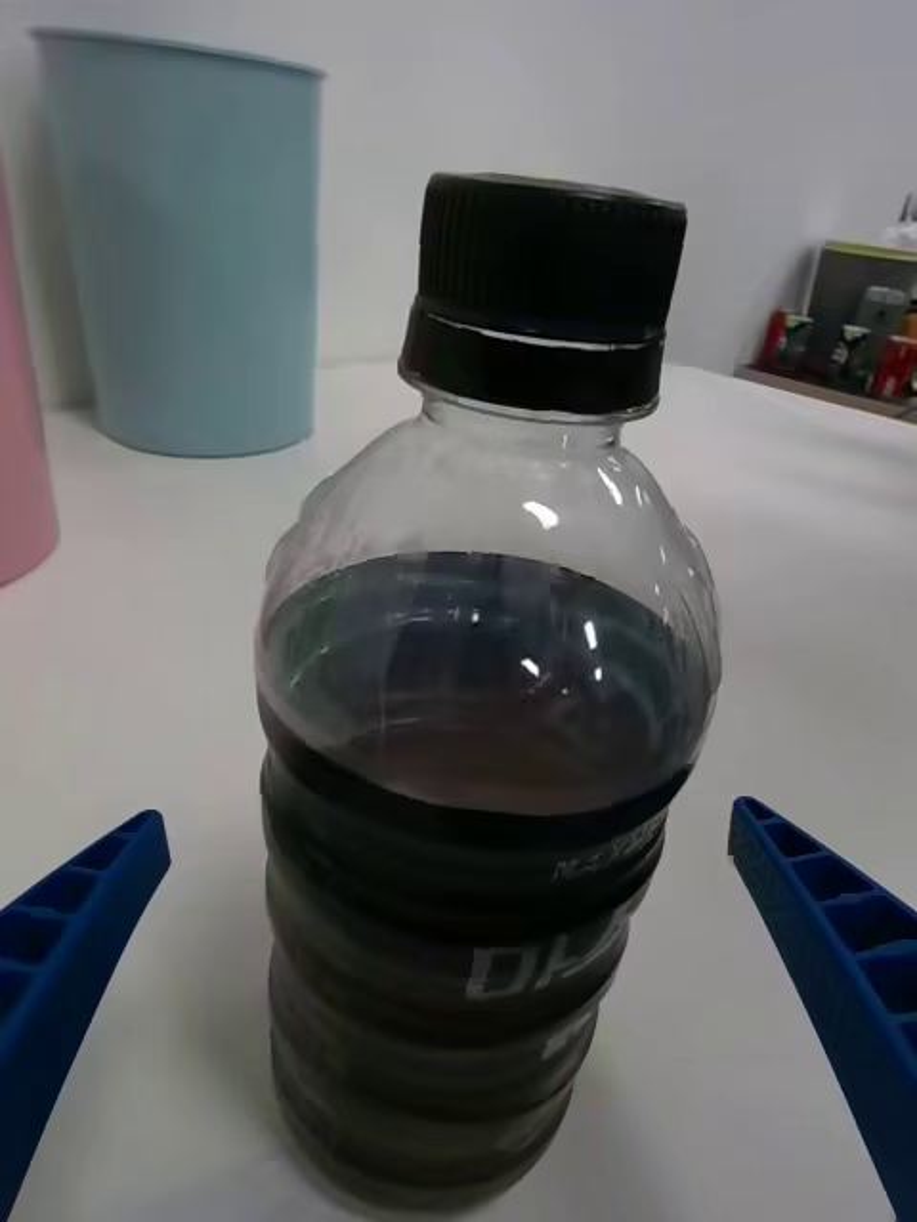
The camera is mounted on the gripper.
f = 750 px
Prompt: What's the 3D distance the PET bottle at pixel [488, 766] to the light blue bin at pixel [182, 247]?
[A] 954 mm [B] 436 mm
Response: [B] 436 mm

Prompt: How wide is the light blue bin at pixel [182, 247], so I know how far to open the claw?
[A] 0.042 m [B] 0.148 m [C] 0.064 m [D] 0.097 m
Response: [B] 0.148 m

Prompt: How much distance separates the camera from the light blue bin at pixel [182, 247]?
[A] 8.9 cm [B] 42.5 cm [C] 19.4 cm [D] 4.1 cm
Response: [B] 42.5 cm

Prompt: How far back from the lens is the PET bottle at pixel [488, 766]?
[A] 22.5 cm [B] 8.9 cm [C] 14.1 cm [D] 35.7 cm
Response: [B] 8.9 cm

